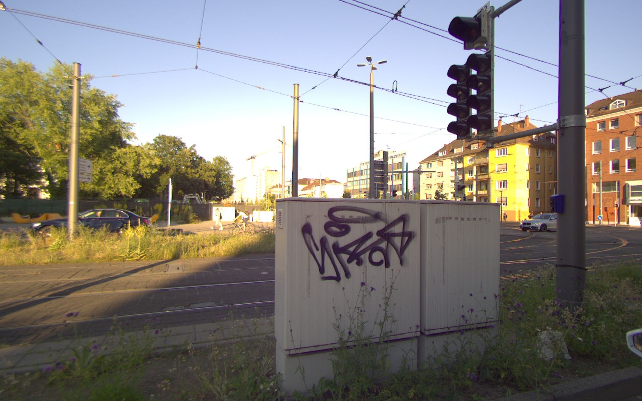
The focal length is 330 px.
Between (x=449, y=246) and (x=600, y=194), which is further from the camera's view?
(x=600, y=194)

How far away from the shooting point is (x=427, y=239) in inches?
107

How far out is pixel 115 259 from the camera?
351 inches

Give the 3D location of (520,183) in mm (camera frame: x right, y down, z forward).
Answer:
(39331, -3682, 65600)

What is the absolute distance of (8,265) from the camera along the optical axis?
7849 millimetres

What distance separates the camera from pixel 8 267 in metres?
7.58

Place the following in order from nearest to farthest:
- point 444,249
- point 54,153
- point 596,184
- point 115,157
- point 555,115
point 444,249 < point 555,115 < point 54,153 < point 596,184 < point 115,157

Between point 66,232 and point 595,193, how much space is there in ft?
222

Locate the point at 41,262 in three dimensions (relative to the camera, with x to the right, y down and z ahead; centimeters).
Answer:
(-712, 145, 833)

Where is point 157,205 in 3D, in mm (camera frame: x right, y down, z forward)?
(-20755, 273, 41194)

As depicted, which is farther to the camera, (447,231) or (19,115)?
(19,115)

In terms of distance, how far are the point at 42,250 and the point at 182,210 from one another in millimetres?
32613

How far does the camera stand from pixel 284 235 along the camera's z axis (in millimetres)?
2315

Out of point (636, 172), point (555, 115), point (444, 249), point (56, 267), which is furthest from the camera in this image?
point (636, 172)

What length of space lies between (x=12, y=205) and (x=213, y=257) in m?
42.3

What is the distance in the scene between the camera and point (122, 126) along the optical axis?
53635 mm

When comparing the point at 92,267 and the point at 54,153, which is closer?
the point at 92,267

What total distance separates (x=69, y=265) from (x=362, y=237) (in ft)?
28.1

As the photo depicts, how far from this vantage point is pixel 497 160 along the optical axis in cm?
6779

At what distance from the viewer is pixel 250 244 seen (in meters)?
11.9

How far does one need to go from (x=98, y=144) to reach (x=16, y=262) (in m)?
55.3

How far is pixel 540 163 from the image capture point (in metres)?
68.4

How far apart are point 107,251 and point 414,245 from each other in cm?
976
